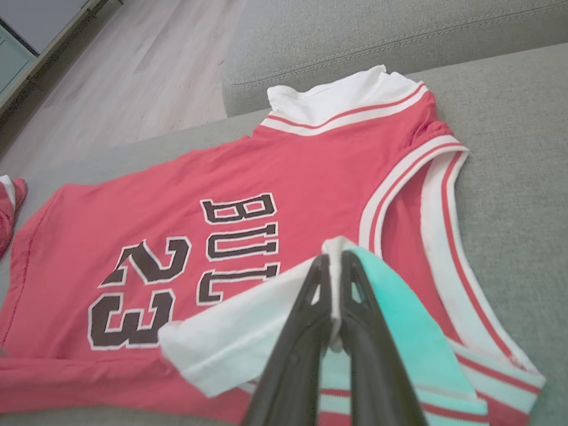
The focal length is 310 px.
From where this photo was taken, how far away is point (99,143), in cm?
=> 144.5 cm
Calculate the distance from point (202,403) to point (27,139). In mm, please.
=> 2215 mm
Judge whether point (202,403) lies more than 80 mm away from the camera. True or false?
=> true
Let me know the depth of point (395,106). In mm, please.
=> 252 mm
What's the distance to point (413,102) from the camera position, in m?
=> 0.243 m
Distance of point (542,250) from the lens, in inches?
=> 6.0 in
